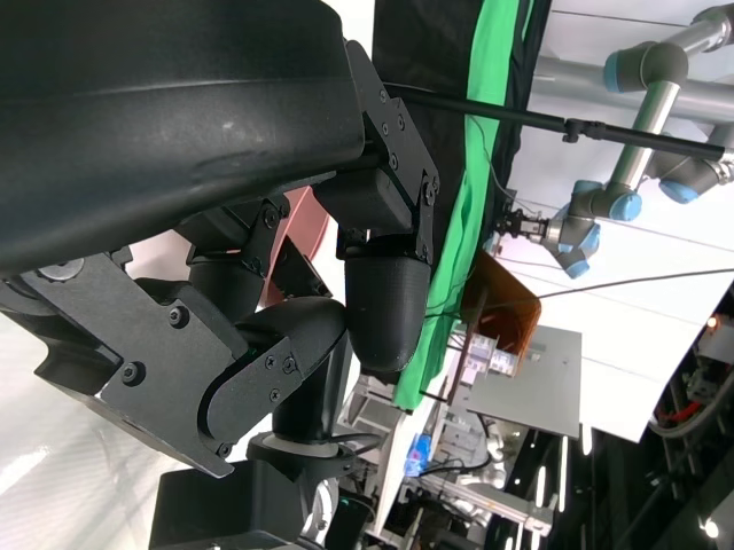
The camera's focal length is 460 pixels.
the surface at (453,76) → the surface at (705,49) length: 41 in
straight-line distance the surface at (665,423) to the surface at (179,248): 223 in
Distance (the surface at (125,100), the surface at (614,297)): 92 in
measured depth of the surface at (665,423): 186 in
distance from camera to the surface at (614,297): 82 in
